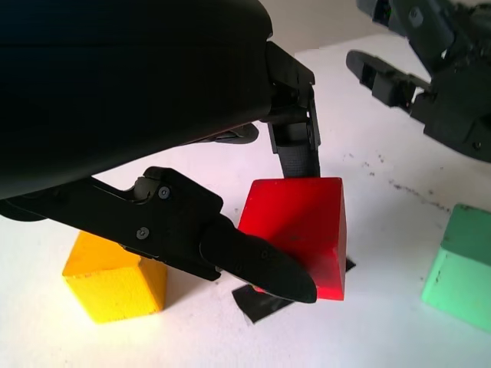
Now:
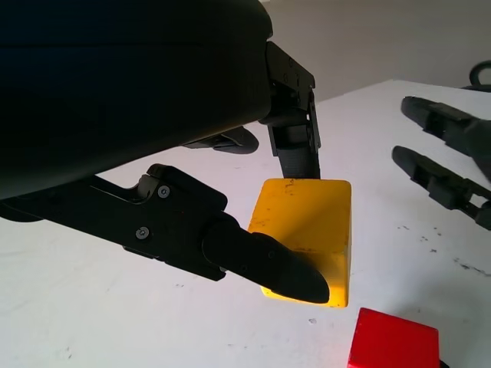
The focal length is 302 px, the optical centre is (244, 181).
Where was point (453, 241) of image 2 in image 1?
[398, 170]
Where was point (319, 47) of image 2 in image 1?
out of view
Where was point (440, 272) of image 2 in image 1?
[376, 194]
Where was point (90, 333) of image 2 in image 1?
[19, 230]
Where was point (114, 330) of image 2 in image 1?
[43, 229]
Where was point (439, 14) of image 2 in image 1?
out of view
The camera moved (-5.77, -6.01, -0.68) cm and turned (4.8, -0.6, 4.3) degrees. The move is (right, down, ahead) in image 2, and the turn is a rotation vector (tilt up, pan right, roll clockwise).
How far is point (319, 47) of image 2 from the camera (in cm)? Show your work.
Same point in image 1: out of view, so can't triangulate
Depth by eye ≈ 60.6 cm
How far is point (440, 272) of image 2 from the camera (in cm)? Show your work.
Same point in image 1: (376, 194)
Lens distortion: small
With the camera's turn undone = (376, 194) rotated by (-4.8, 0.6, -4.3) degrees = (382, 209)
Shift in y = 209 - 272 = -63 px
Pixels from centre = 209 - 181 = 28 px
Depth = (focal length * move down - pixels from centre * move ahead) / shift = (302 * (-6.01) - 28 * (-0.68)) / (-63) = (-1815.02 - (-19.04)) / (-63) = -1795.98 / (-63) = 28.5 cm
